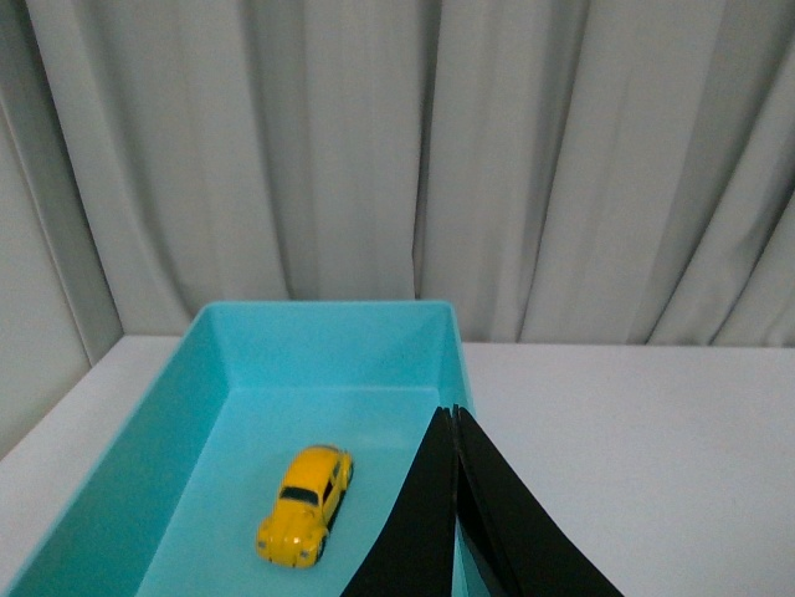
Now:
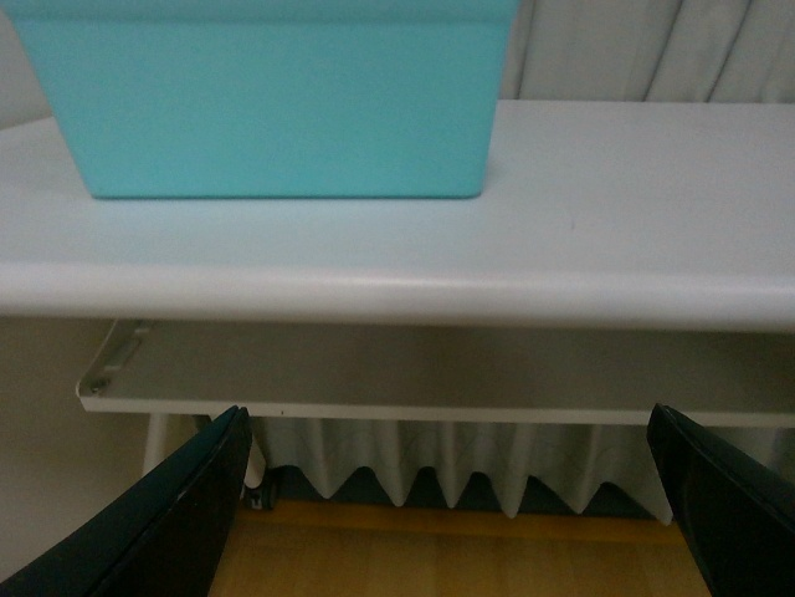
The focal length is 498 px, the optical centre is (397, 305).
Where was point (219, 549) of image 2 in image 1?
on the gripper
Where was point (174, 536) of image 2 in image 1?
on the gripper
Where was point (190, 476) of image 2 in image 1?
on the gripper
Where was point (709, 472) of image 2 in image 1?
on the gripper
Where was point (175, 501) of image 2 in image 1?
on the gripper
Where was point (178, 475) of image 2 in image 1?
on the gripper
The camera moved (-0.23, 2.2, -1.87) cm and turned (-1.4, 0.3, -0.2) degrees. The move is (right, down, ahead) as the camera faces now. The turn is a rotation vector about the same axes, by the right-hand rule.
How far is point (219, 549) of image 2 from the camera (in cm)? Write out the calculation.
In image 1: it moves with the camera, so can't triangulate
Estimated depth ≈ 8.7 cm
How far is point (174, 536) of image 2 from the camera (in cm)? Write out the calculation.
In image 1: it moves with the camera, so can't triangulate
Estimated depth ≈ 7.2 cm
